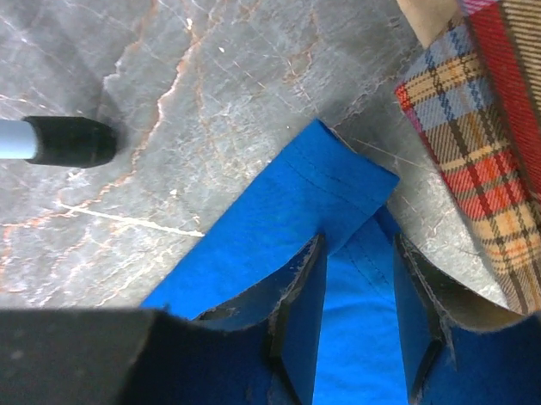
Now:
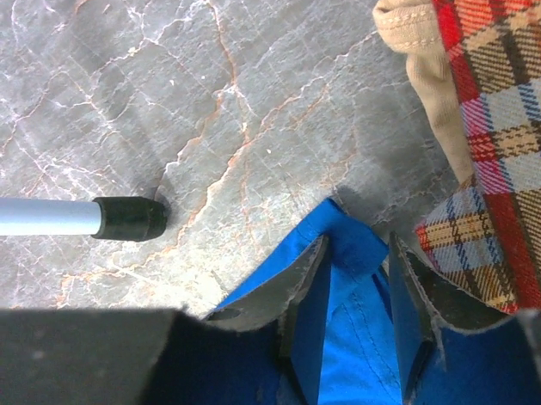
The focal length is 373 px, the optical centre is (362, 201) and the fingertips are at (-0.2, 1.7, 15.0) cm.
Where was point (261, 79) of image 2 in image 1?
out of view
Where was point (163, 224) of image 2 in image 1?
[113, 148]
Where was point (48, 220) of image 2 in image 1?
out of view
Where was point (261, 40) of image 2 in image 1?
out of view
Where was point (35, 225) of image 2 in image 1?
out of view
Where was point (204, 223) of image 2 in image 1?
[160, 142]
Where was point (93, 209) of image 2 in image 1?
[22, 134]
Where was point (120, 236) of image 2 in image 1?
[63, 159]
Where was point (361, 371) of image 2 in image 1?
[351, 276]
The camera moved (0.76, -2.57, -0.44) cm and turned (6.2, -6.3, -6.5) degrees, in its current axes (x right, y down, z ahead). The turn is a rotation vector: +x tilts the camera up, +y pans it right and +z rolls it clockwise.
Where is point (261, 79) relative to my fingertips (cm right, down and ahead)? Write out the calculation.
Match in image 1: out of view, so can't triangulate
Depth ≈ 14.9 cm
Right of the camera = (x - centre x) × depth / focal length = (261 - 362) × 14.9 / 373 = -4.0 cm
Down from the camera = (y - centre y) × depth / focal length = (79 - 201) × 14.9 / 373 = -4.9 cm
From the fingertips = (right, down, depth) - fingertips = (-4.0, -4.9, 14.9) - (-0.2, 1.7, 15.0) = (-3.8, -6.6, -0.1) cm
Would the fingertips close on that exact spot? no
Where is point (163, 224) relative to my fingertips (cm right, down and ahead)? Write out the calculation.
Match in image 1: (113, 148)
Lens distortion: small
Without the rotation = (113, 148) rotated by (-6.2, 6.3, 6.5) degrees = (176, 167)
Disparity in y = 167 - 224 = -57 px
Pixels from centre = 167 - 201 = -34 px
Depth = (focal length × move down - pixels from centre × move ahead) / disparity = (373 × (-2.57) - (-34) × (-0.44)) / (-57) = (-958.61 - 14.96) / (-57) = -973.57 / (-57) = 17.1 cm
Right of the camera = (x - centre x) × depth / focal length = (163 - 362) × 17.1 / 373 = -9.1 cm
Down from the camera = (y - centre y) × depth / focal length = (224 - 201) × 17.1 / 373 = 1.1 cm
From the fingertips = (right, down, depth) - fingertips = (-9.1, 1.1, 17.1) - (-0.2, 1.7, 15.0) = (-8.9, -0.6, 2.1) cm
Would the fingertips close on that exact spot? no
